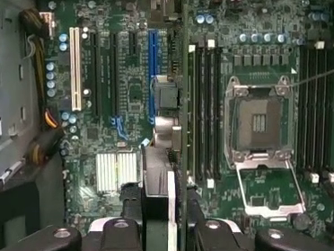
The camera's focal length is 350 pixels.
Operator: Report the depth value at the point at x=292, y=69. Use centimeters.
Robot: It's 39.3 cm away.
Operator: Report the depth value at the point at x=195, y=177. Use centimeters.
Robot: It's 39.5 cm away.
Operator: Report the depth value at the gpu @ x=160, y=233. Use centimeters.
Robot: It's 12.5 cm away.
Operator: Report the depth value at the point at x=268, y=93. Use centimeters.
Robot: It's 39.2 cm away.
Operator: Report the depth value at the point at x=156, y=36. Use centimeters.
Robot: It's 36.7 cm away.
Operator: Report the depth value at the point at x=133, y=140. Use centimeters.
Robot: It's 38.7 cm away.
